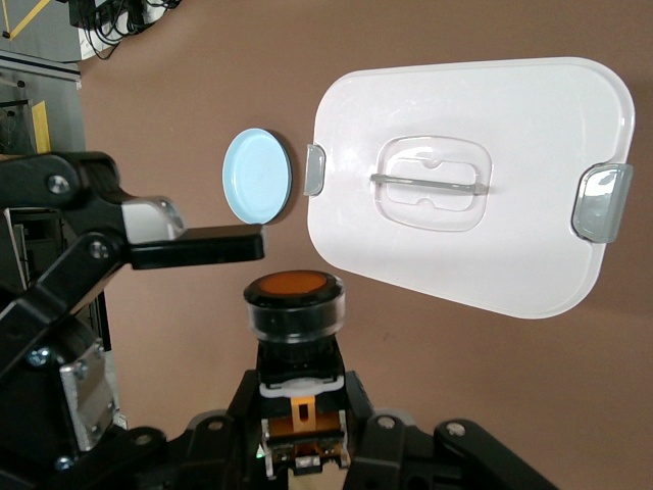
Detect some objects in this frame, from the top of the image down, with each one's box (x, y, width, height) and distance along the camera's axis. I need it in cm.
1. white plastic storage box: [305, 58, 330, 260], 37.1 cm
2. light blue plate: [222, 129, 70, 95], 76.5 cm

